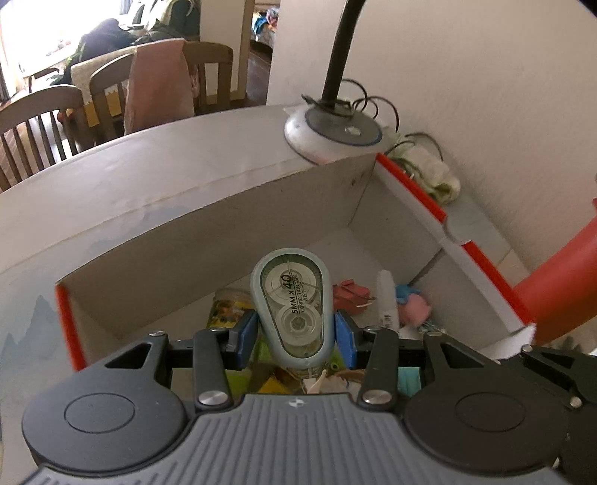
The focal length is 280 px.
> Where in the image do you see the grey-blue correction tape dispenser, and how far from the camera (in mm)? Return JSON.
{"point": [292, 310], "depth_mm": 144}
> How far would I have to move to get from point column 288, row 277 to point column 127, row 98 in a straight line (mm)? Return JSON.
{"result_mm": 837}
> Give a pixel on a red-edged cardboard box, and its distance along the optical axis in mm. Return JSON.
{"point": [407, 187], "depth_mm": 223}
